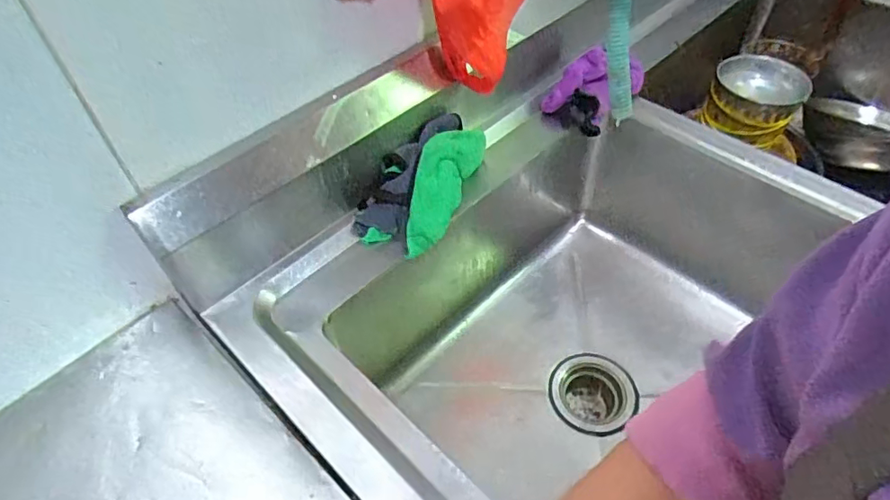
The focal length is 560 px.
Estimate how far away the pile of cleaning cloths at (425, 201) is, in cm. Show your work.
Endpoints: (484, 135), (406, 250)
Physical size: about 16.6 cm
Size in the image = sqrt((484 - 406)^2 + (250 - 135)^2) = 139 px
Depth = focal length * physical size / size in the image = 560 * 16.6 / 139 = 66.9 cm
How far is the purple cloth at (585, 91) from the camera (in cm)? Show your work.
Endpoints: (631, 56), (564, 128)
Physical size: about 13.3 cm
Size in the image = sqrt((631 - 564)^2 + (128 - 56)^2) = 98 px
Depth = focal length * physical size / size in the image = 560 * 13.3 / 98 = 76.0 cm
